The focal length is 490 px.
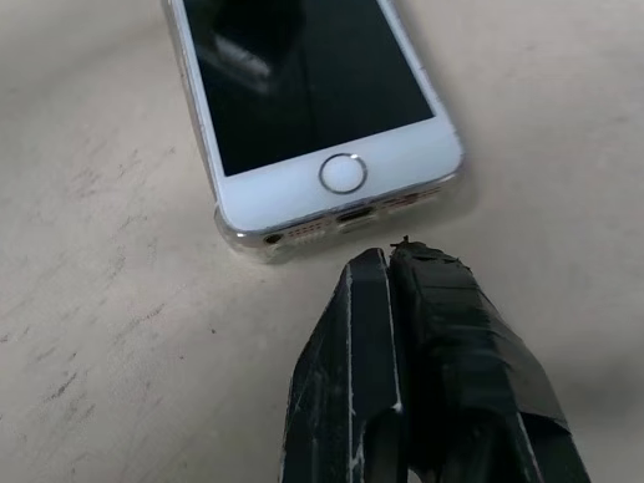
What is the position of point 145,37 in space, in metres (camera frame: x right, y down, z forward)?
(-0.051, -0.058, 0.140)

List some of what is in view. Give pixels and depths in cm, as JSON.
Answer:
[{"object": "case", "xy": [232, 240], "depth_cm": 11.1}]

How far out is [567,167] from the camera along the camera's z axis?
0.12m

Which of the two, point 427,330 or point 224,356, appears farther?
point 224,356

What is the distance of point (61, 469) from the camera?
105 millimetres

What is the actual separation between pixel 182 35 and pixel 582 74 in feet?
0.35

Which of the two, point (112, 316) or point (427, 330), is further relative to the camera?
point (112, 316)

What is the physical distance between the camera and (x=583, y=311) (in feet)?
0.36

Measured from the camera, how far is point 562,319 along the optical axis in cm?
10.9

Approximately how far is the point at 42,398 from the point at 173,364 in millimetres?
29

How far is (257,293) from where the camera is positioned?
0.376 feet

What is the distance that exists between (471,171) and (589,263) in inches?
1.39

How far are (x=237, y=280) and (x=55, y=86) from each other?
0.257ft

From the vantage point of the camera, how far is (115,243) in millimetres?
121

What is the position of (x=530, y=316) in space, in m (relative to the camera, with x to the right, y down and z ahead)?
(0.047, 0.017, 0.110)

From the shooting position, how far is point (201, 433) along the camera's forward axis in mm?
105

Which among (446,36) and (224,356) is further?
(446,36)

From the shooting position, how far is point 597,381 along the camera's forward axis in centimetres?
10.4
